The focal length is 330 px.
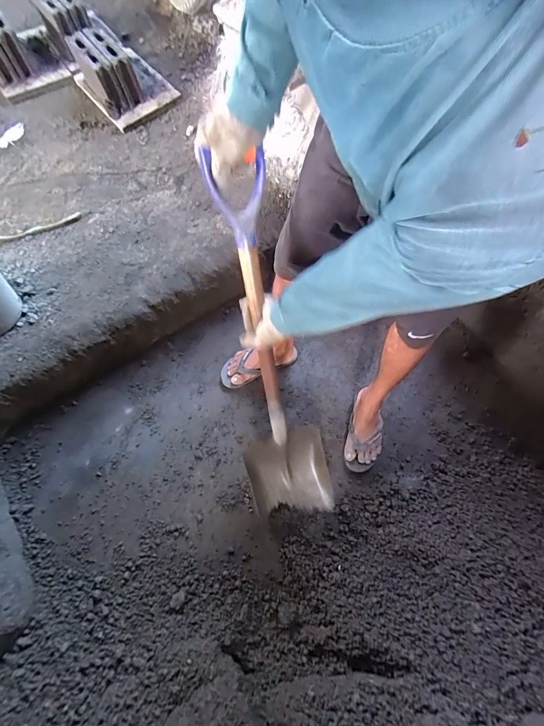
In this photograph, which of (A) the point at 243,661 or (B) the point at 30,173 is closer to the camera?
(A) the point at 243,661

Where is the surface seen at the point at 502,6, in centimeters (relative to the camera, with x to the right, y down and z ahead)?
(9.1, -14.0, 13.1)

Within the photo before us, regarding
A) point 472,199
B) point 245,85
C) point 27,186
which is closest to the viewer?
point 472,199

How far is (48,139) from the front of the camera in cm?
131.0

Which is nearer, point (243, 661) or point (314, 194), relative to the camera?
point (314, 194)

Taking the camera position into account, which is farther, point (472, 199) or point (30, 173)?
point (30, 173)

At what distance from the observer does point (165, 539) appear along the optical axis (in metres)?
0.924

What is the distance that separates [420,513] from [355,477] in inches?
7.87

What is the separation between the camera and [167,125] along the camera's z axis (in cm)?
132.9

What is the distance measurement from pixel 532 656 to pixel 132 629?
88.6cm

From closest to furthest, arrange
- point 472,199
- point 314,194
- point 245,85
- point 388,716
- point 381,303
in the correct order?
point 472,199
point 381,303
point 245,85
point 314,194
point 388,716

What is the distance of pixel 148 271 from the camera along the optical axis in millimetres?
1026

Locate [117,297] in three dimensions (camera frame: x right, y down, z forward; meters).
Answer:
(-0.464, -0.195, 0.996)

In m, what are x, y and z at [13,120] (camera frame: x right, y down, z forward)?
(-1.040, -0.975, 1.340)

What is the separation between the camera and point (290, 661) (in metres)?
0.773

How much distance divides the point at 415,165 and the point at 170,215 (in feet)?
3.622

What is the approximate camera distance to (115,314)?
0.982m

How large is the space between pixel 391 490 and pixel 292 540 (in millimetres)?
332

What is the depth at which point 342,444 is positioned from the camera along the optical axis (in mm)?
1051

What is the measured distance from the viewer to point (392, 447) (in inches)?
41.61

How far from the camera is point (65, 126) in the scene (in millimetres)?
1337

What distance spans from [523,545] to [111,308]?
1258 millimetres

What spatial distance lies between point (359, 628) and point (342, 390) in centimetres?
62.5
